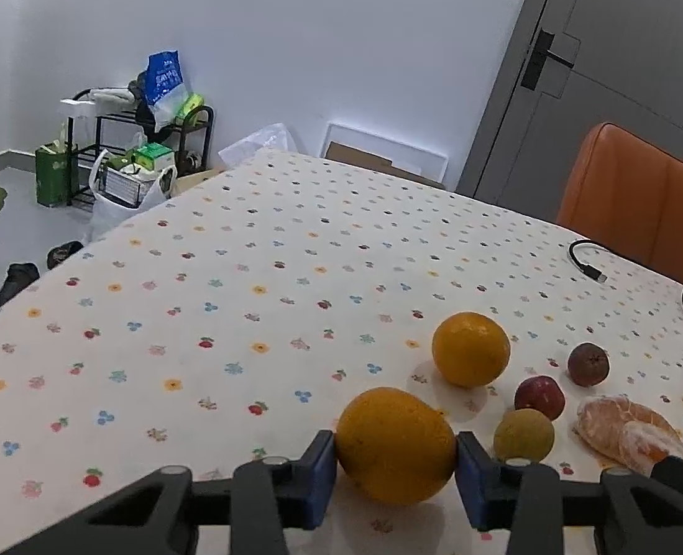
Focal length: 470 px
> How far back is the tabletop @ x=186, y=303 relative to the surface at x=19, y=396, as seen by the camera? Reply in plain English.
Around 7.8 cm, I think.
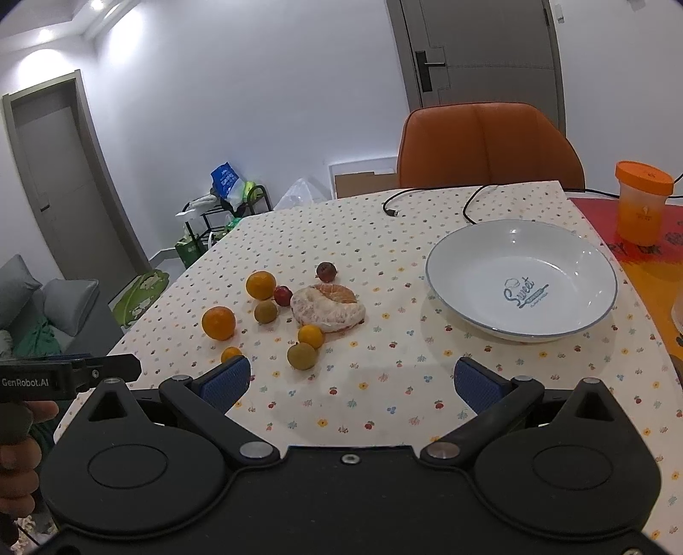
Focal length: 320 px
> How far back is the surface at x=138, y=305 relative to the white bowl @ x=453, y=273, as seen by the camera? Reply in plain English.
Around 171.0 cm, I think.
